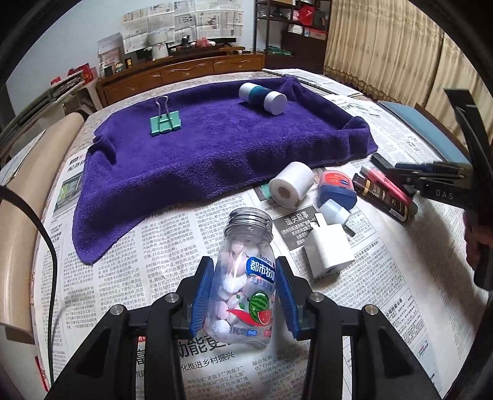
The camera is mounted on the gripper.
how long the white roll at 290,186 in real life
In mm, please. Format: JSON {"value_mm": 40}
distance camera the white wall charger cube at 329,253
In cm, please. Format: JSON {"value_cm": 10.8}
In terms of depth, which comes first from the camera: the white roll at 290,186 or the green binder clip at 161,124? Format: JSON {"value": "white roll"}
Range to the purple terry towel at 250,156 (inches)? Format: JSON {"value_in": 6.0}
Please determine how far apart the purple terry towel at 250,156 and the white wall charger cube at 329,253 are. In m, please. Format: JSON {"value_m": 0.097}
